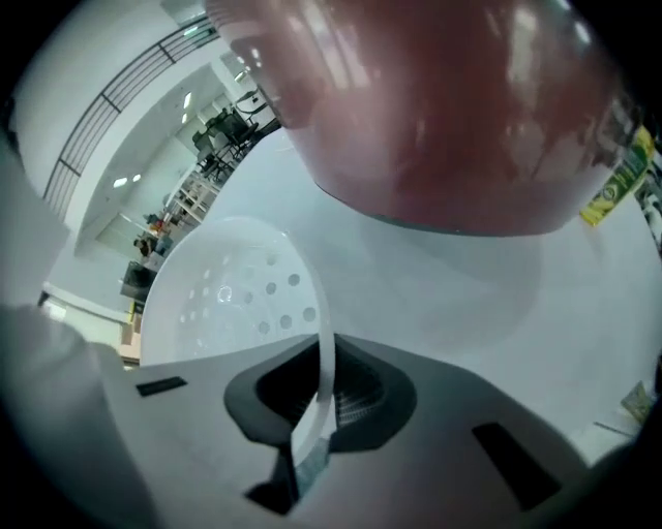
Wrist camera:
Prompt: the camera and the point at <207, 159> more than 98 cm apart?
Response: Yep

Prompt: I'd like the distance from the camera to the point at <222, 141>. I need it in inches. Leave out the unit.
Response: 87

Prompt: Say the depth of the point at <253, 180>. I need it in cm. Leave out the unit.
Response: 35

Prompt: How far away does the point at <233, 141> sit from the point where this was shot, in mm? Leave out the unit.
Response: 2420

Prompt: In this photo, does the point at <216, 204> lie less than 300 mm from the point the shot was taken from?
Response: Nope

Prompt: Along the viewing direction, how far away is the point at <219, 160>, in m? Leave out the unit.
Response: 2.43

